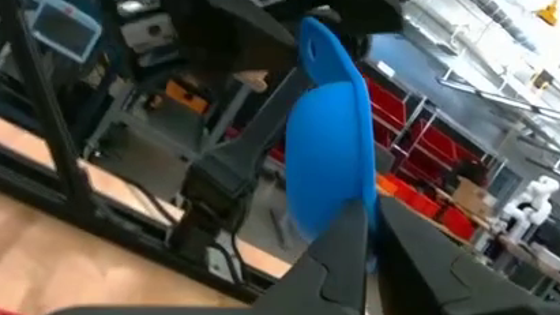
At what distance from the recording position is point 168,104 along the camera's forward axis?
11.495 ft

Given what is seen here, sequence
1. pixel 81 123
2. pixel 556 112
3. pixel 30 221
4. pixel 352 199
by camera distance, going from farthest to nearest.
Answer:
pixel 556 112 > pixel 81 123 > pixel 30 221 > pixel 352 199

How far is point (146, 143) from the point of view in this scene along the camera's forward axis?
10.622 feet

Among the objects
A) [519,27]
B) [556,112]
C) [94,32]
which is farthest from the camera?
[556,112]

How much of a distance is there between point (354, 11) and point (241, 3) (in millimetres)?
61

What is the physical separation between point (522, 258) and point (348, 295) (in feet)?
12.460

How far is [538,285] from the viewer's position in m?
3.417

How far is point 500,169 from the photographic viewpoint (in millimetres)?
4463

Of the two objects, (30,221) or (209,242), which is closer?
(30,221)

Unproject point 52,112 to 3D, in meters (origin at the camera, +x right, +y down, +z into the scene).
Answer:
(-0.245, -0.049, 0.498)

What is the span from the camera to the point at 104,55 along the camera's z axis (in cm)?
246.2

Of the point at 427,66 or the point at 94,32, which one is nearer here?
the point at 94,32

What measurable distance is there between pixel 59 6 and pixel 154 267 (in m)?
2.113

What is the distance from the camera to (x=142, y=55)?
0.777 feet

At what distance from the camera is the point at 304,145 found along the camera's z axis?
0.373 feet

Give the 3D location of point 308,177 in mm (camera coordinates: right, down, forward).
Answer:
(8, 5, 112)

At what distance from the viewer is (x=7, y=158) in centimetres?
55.2

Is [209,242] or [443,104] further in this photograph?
[443,104]

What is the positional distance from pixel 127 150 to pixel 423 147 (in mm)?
2897

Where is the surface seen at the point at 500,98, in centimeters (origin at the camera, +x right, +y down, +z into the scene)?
(240.1, -63.4, 455.0)

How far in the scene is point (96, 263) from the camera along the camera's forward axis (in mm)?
508

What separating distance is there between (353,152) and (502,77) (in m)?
5.082

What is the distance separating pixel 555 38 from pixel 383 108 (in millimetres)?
1801
